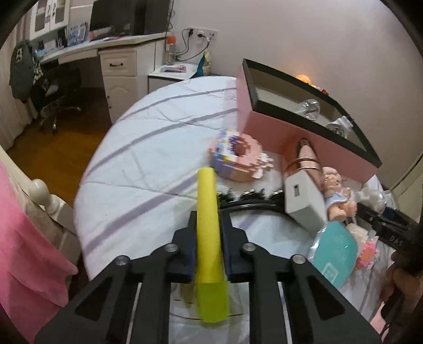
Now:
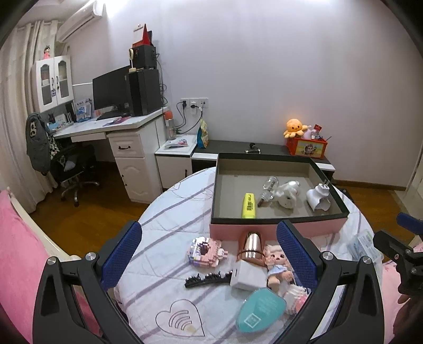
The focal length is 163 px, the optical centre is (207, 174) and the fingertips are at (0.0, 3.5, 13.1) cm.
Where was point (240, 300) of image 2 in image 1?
[294, 243]
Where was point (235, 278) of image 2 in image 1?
[297, 199]
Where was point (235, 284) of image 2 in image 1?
[298, 210]
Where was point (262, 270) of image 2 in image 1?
[321, 196]
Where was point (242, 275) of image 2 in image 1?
[310, 194]
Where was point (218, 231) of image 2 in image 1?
[256, 128]
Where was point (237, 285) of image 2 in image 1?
[301, 211]
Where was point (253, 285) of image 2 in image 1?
[319, 216]
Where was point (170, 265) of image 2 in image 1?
[177, 171]
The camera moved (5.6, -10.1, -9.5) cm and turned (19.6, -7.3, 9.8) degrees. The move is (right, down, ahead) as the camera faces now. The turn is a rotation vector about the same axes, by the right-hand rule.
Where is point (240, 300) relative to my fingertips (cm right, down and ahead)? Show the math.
Match in image 1: (294, 243)
Lens distortion: large, but it mostly cancels out here
Without the rotation = (294, 243) rotated by (-19.6, 7.3, -9.8) degrees = (370, 310)
Disparity in x = 370 − 240 = 130 px
Pixels from centre = 370 − 207 = 163 px
Depth = (focal length × move right − pixels from centre × move ahead) / disparity = (163 × 5.6 − 163 × (-9.5)) / 130 = (912.8 − (-1548.5)) / 130 = 2461.3 / 130 = 18.9 cm
Right of the camera ≈ 4.9 cm
Down from the camera ≈ 19.3 cm
Offset = (right, down, depth) − fingertips = (4.9, 19.3, 18.9) − (0.0, 3.5, 13.1) = (4.9, 15.8, 5.8) cm
Between the fingers? no
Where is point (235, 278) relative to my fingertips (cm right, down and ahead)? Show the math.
Match in image 1: (297, 199)
Lens distortion: large, but it mostly cancels out here
Without the rotation = (297, 199) rotated by (-19.6, 7.3, -9.8) degrees = (348, 245)
Disparity in x = 348 − 235 = 113 px
Pixels from centre = 348 − 207 = 141 px
Depth = (focal length × move right − pixels from centre × move ahead) / disparity = (163 × 5.6 − 141 × (-9.5)) / 113 = (912.8 − (-1339.5)) / 113 = 2252.3 / 113 = 19.9 cm
Right of the camera ≈ 4.0 cm
Down from the camera ≈ 15.1 cm
Offset = (right, down, depth) − fingertips = (4.0, 15.1, 19.9) − (0.0, 3.5, 13.1) = (4.0, 11.6, 6.8) cm
Between the fingers? no
